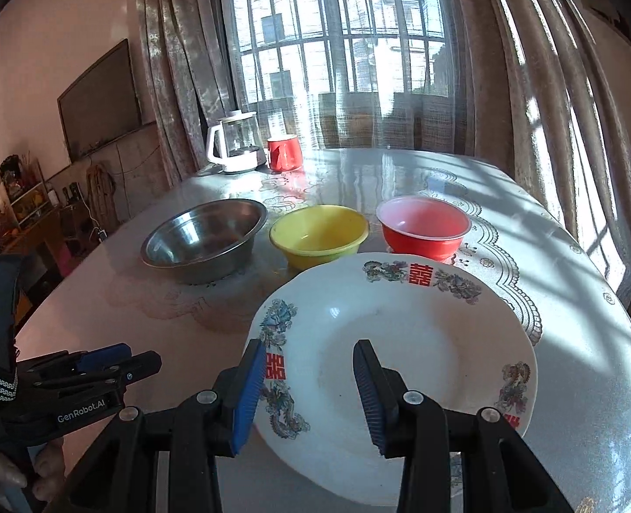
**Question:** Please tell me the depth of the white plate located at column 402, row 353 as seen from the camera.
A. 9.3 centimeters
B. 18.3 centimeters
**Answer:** B. 18.3 centimeters

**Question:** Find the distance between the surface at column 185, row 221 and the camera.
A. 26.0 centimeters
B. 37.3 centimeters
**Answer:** B. 37.3 centimeters

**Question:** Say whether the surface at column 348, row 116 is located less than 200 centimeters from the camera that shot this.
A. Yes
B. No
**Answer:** A. Yes

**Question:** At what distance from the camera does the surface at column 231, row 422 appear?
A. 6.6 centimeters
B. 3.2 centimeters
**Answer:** A. 6.6 centimeters

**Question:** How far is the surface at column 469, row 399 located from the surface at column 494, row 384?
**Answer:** 2.0 centimeters

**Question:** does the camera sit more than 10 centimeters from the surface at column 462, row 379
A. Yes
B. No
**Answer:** A. Yes

